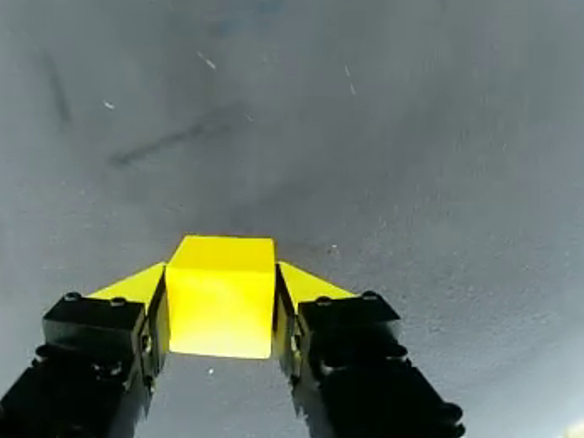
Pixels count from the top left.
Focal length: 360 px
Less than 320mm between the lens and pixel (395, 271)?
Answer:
Yes.
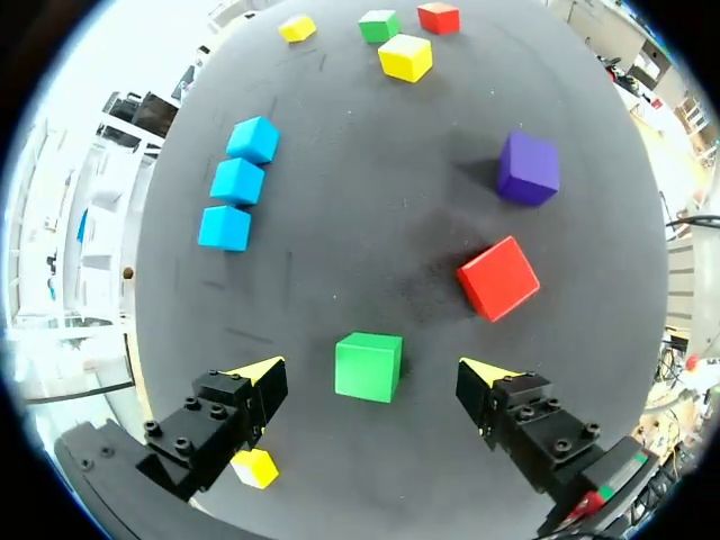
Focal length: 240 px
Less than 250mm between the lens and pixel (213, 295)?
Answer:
Yes.
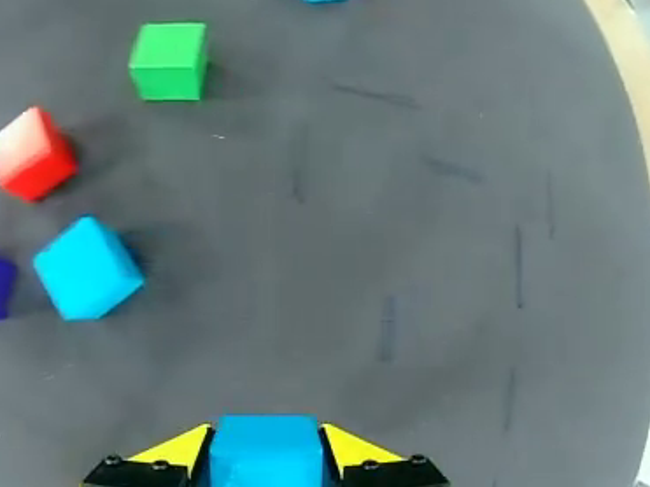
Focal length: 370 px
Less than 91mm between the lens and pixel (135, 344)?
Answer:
No.
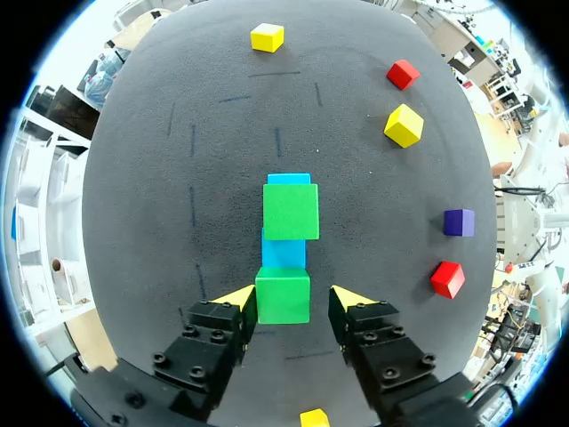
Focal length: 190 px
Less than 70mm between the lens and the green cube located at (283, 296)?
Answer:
No.
